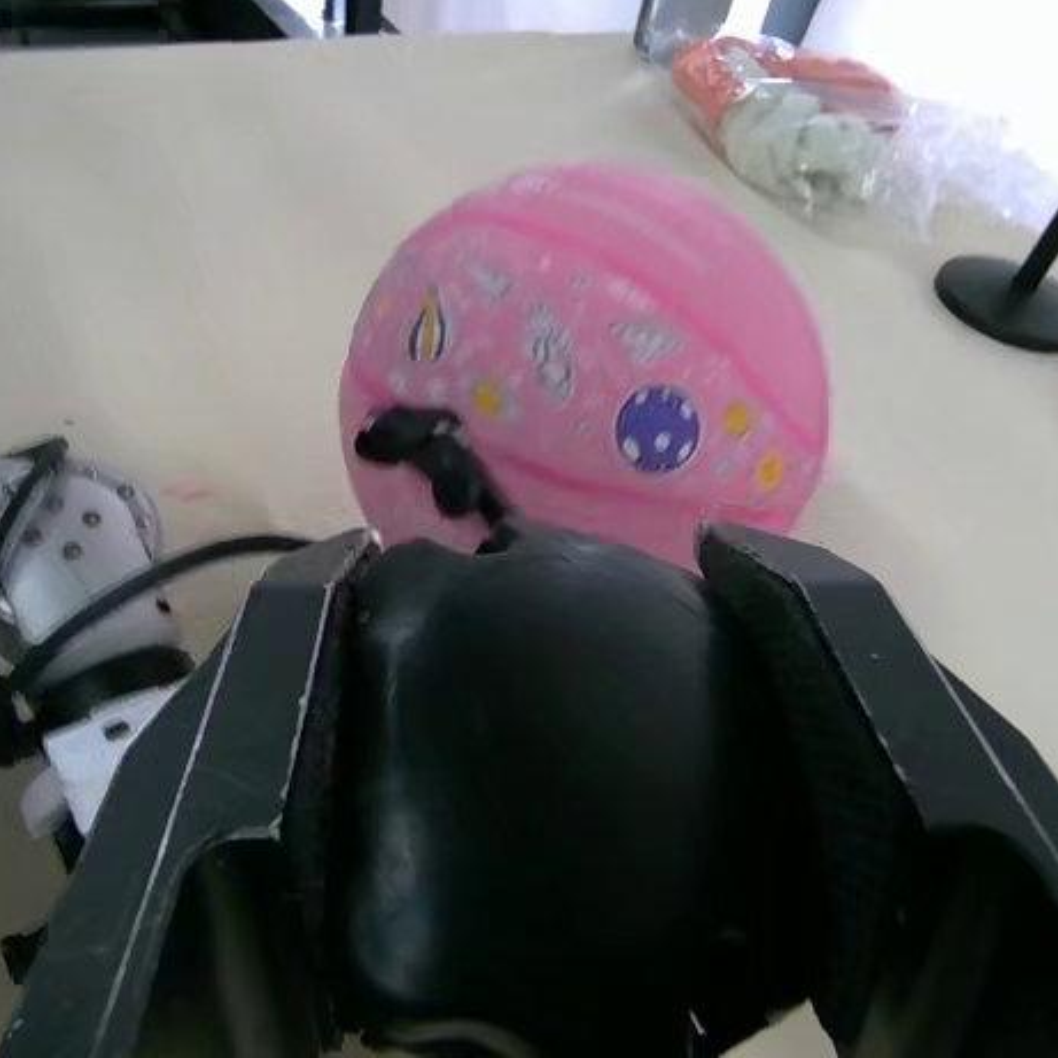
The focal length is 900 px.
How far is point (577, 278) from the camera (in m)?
0.268
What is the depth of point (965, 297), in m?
0.593
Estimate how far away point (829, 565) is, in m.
0.077
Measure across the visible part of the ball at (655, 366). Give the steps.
Physical size ≈ 16.2 cm
Opposite edges: (351, 343), (827, 379)
Size in the image = √((827 − 351)² + (379 − 343)²) = 477 px
